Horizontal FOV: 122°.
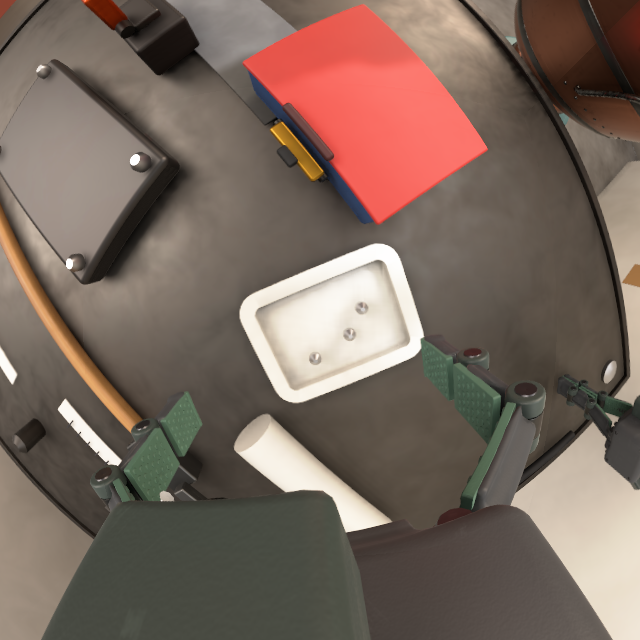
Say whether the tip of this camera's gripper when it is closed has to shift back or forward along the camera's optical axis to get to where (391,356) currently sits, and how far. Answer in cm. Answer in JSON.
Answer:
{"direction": "forward", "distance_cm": 13.6}

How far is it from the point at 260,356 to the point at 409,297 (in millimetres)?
159

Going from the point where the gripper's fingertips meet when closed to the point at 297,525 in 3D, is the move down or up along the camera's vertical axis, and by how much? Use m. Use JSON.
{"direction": "up", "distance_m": 0.018}

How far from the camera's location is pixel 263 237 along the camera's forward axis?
0.283 m

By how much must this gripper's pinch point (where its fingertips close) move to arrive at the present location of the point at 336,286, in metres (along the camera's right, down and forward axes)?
(0.025, -0.071, 0.129)

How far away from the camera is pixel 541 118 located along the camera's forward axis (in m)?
0.256

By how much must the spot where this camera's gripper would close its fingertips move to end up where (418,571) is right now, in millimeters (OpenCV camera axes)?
(23, -1, -137)

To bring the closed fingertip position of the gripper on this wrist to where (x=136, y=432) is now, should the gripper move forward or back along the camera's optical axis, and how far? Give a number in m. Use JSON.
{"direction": "back", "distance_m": 0.045}

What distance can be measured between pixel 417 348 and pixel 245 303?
0.591 feet

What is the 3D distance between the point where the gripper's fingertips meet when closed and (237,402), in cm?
18.9

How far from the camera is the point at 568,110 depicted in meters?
0.330

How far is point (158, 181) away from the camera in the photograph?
23.5cm

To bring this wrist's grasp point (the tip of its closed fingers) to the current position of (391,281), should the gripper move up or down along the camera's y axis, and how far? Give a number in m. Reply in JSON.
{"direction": "up", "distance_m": 0.075}

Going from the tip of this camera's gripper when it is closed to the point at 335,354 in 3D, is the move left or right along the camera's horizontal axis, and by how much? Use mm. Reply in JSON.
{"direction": "right", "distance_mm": 25}

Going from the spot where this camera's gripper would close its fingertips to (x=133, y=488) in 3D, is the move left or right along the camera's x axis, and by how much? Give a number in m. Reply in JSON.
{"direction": "left", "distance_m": 0.074}

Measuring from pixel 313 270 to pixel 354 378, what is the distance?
11.8cm

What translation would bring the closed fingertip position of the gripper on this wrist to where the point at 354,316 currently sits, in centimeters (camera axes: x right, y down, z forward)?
(4.4, -4.1, 13.8)

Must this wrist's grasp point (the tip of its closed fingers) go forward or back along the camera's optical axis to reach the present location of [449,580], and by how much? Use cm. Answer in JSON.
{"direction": "back", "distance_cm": 14.0}

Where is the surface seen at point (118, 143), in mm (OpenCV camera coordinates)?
(-193, -169, 209)

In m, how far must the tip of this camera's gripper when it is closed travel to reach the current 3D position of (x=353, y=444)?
0.223
